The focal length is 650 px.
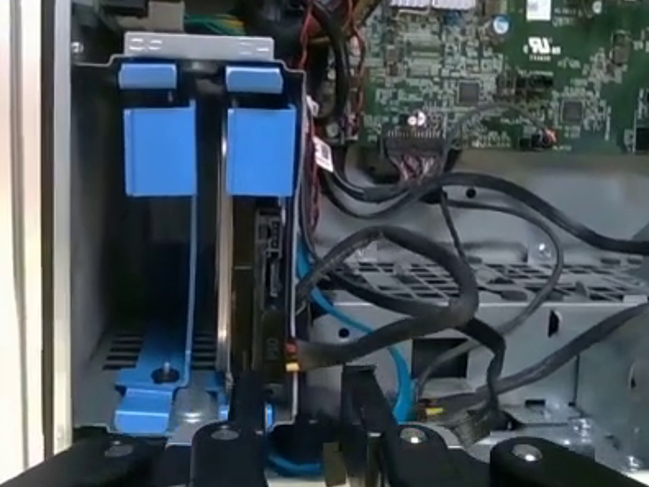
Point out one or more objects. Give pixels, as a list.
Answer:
- black disk wire (295, 361)

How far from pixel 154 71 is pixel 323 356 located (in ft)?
0.32

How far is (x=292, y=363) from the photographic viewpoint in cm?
20.1

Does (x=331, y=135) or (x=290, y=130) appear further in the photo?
(x=331, y=135)

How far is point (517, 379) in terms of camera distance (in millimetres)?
272

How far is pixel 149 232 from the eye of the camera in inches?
12.90

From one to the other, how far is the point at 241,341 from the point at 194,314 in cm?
4.1

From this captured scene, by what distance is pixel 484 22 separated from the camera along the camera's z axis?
0.34 meters

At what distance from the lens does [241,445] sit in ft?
0.36

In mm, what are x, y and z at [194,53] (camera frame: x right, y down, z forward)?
(-38, -56, 185)

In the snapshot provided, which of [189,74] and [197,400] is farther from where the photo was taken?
[197,400]

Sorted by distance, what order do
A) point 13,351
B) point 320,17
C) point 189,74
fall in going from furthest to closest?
point 13,351 > point 320,17 > point 189,74

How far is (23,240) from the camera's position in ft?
1.08

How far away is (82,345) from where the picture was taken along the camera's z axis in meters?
0.23

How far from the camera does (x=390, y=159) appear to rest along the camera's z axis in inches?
13.34

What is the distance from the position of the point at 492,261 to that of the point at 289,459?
0.666 feet

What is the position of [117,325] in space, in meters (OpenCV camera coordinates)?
(-0.095, 0.038, 0.291)

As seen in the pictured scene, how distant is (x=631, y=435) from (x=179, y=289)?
0.21 metres
